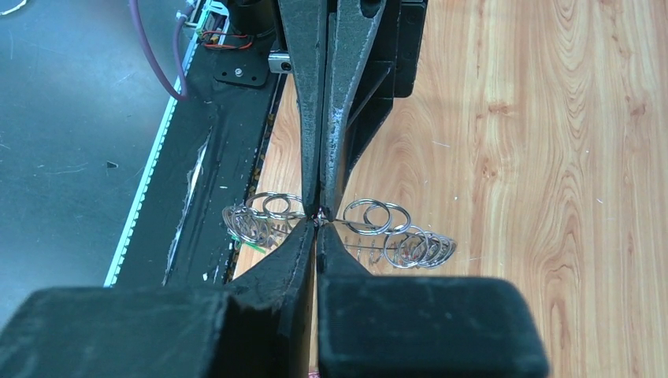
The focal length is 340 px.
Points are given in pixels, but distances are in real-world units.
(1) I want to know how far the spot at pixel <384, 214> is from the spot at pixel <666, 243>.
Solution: 32.9 cm
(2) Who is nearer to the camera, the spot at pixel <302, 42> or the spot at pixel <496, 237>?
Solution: the spot at pixel <302, 42>
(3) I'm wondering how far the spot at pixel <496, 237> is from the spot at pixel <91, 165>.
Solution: 49.6 cm
